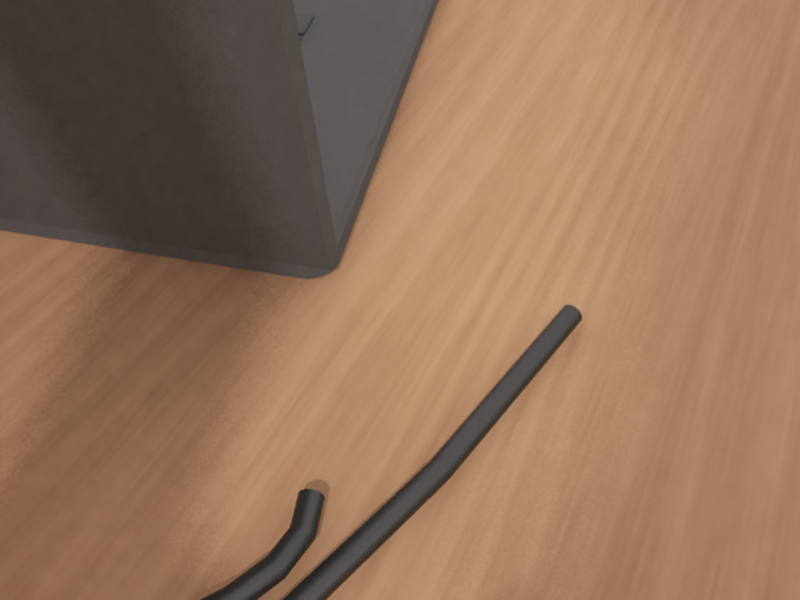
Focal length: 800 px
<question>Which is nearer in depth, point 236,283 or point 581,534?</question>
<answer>Point 581,534.</answer>
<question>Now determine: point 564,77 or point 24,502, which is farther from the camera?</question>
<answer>Point 564,77.</answer>
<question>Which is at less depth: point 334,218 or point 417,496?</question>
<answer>Point 417,496.</answer>
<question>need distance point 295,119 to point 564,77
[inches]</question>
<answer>About 7.1 in.</answer>
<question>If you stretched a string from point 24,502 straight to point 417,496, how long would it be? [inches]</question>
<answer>About 3.6 in.</answer>
